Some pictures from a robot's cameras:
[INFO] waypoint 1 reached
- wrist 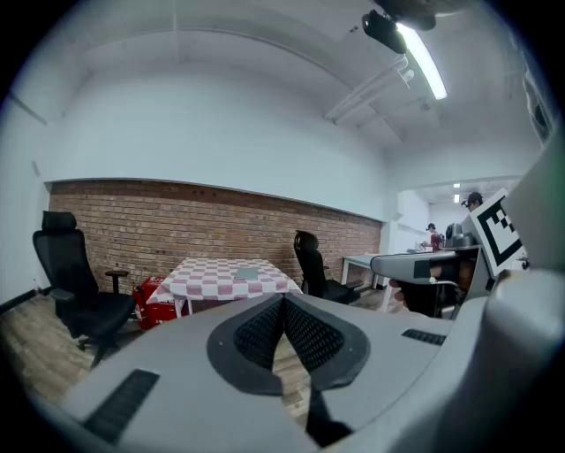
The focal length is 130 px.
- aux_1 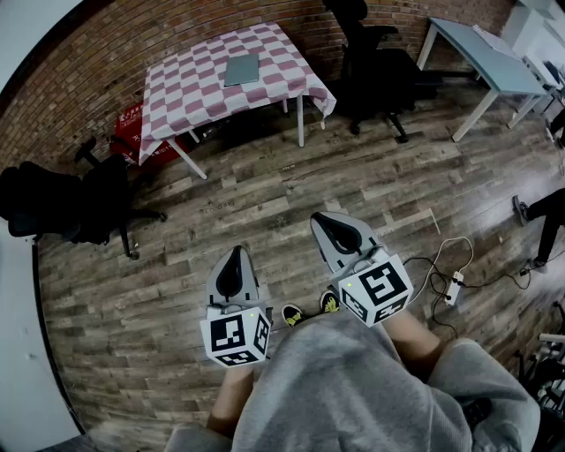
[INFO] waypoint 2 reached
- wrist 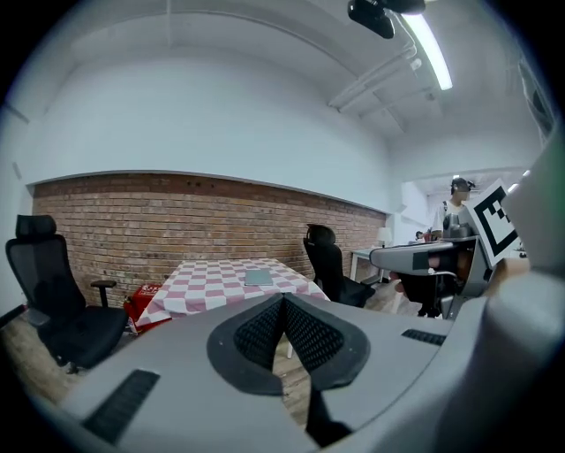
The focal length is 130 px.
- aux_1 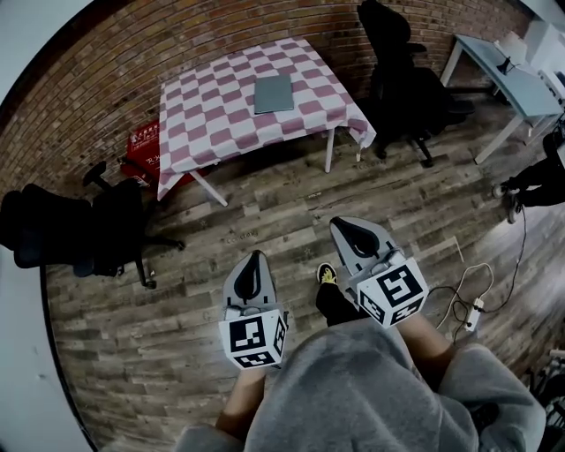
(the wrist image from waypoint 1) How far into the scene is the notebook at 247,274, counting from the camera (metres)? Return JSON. {"estimate_m": 0.89}
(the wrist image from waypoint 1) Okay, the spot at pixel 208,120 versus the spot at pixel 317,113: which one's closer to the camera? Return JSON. {"estimate": "spot at pixel 208,120"}
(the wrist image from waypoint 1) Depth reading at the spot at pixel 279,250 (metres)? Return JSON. {"estimate_m": 1.50}
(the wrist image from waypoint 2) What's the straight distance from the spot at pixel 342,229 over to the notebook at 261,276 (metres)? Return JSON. {"estimate_m": 1.38}
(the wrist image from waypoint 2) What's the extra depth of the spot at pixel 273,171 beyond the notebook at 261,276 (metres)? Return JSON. {"estimate_m": 0.33}
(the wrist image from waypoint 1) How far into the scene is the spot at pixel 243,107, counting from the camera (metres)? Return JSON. {"estimate_m": 1.12}
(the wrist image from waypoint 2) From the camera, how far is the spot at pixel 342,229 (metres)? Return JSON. {"estimate_m": 1.73}
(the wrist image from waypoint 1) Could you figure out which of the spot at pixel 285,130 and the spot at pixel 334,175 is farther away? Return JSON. {"estimate": "spot at pixel 334,175"}
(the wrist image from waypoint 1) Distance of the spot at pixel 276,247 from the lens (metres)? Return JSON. {"estimate_m": 1.48}
